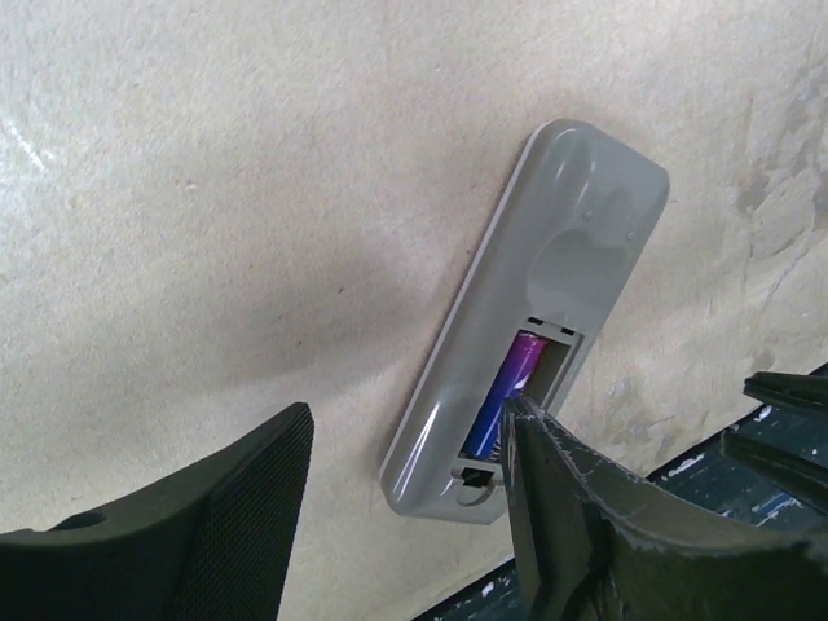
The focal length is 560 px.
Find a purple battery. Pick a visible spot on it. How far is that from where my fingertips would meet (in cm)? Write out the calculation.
Where the fingertips would meet: pixel (413, 406), depth ≈ 14.8 cm
Purple battery: pixel (516, 369), depth ≈ 16.8 cm
Ahead = object depth - fingertip depth = 16.8 - 14.8 = 2.0 cm
Right of the fingertips ≈ 3.0 cm
Down from the fingertips ≈ -0.8 cm
Total distance = sqrt(ahead^2 + right^2 + down^2) = sqrt(2.0^2 + 3.0^2 + (-0.8)^2) = 3.7 cm
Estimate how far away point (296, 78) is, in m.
0.14
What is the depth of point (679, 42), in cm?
16.9
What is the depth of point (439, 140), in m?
0.15
